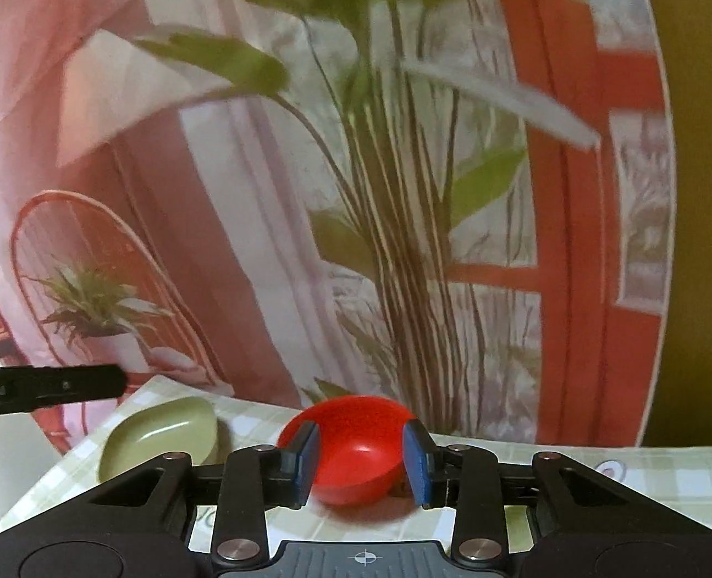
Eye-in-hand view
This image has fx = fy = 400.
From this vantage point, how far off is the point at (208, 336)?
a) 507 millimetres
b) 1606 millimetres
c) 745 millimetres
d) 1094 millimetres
a
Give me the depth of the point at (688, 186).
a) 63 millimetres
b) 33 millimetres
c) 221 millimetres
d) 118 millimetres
c
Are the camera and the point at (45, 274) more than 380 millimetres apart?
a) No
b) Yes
b
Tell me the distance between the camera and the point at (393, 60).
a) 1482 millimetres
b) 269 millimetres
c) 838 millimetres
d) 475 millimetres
b
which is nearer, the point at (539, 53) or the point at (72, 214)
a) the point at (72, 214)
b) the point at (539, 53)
b
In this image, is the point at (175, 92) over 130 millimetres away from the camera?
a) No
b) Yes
b
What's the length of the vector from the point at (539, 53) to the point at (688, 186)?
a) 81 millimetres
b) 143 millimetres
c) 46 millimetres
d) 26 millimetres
b
